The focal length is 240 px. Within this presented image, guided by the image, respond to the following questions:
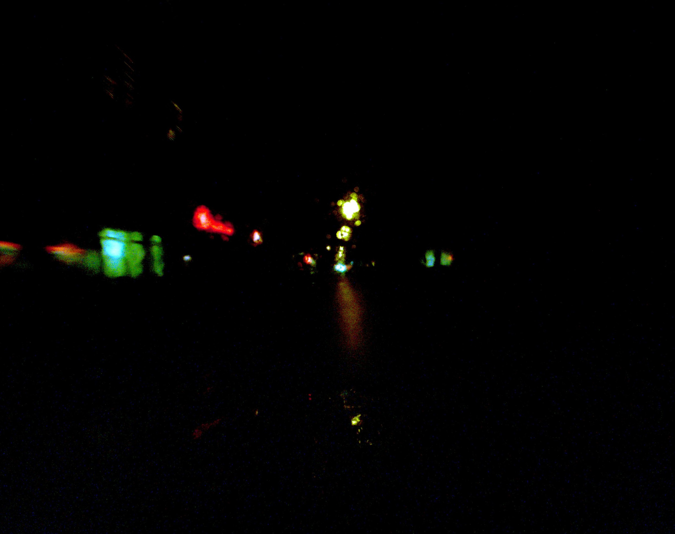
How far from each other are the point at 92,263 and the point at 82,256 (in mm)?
372

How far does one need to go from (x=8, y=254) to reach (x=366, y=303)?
11253mm

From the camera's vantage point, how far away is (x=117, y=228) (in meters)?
9.50

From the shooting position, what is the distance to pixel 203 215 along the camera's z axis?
12301 millimetres

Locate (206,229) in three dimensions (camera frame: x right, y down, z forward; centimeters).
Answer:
(-710, -215, 1267)

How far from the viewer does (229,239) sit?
15.4 meters

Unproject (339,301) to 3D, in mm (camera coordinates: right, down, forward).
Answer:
(41, 1463, 10868)

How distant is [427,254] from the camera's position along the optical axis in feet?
81.8

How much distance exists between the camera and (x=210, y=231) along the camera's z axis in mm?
13116

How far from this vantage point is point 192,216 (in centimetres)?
1158

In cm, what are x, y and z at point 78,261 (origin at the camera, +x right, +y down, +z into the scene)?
(-916, -28, 835)

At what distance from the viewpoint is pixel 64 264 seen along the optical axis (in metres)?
7.97

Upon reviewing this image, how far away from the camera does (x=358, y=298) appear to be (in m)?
11.6

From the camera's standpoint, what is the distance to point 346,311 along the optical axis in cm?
855
